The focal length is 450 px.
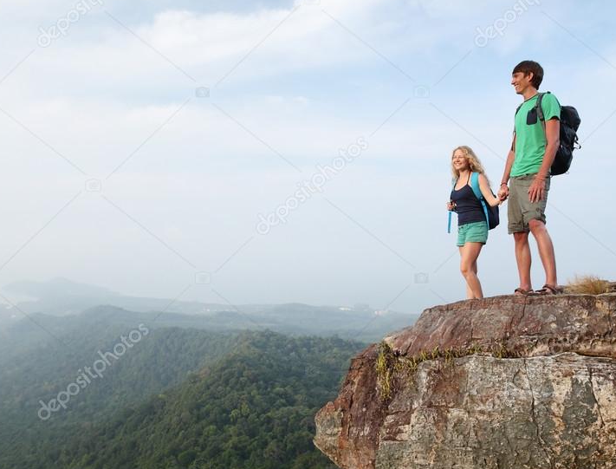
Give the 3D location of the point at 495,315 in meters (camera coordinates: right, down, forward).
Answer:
(2.28, 1.00, 5.85)

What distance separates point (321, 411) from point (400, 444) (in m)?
1.41

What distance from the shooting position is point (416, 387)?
575 centimetres

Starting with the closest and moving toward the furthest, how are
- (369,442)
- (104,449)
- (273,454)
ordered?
(369,442)
(273,454)
(104,449)

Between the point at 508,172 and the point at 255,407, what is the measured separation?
6946 cm

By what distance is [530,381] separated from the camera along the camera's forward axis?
5059 millimetres

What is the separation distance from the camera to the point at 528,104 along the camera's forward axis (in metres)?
6.23

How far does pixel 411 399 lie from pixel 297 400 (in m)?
72.4

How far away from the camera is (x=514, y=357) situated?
5.34m

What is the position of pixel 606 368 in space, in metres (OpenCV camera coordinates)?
(2.97, 1.34, 4.86)

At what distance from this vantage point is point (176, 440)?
62389 millimetres

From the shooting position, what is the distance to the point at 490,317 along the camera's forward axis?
585 centimetres

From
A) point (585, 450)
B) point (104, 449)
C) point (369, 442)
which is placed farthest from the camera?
point (104, 449)

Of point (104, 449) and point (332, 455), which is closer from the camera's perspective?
point (332, 455)

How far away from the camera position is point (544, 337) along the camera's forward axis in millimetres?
5377

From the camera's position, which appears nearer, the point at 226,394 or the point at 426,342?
the point at 426,342

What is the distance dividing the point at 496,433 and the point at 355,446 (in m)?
1.81

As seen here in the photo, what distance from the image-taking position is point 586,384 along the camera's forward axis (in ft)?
15.9

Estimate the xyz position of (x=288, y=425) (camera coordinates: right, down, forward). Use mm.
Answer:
(-2976, 26332, 62460)

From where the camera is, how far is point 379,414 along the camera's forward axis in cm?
594

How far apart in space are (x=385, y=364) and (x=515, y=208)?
8.87 ft

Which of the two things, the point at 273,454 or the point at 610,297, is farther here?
the point at 273,454

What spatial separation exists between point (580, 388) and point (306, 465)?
50928 mm
